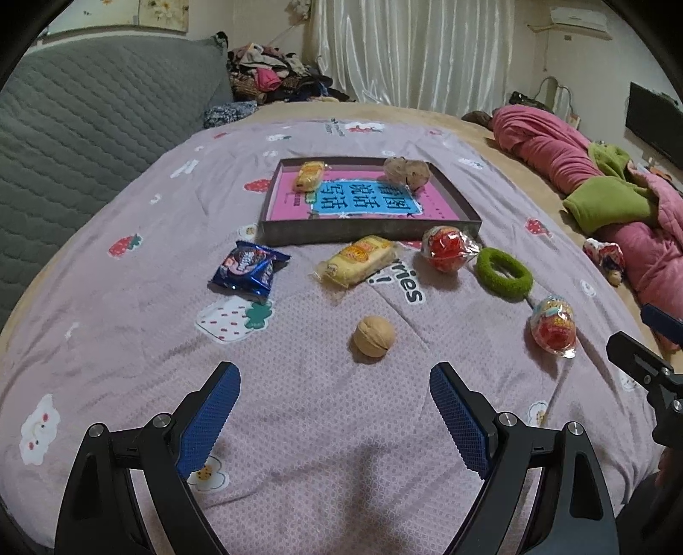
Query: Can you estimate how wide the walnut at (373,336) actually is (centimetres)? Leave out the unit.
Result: 3.2
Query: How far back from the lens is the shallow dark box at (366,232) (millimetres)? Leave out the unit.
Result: 328
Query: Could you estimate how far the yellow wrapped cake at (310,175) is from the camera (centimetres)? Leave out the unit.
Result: 41.1
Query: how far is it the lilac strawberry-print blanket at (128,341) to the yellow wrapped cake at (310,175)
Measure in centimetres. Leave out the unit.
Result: 36.3
